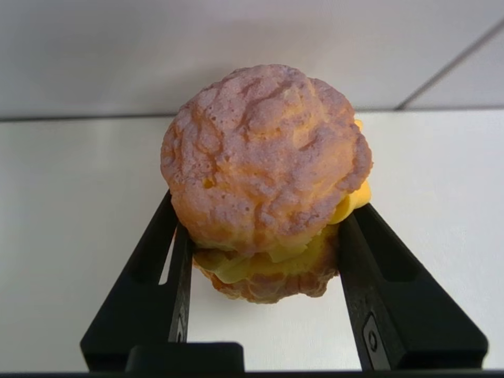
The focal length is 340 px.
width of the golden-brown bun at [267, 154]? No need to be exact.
55 mm

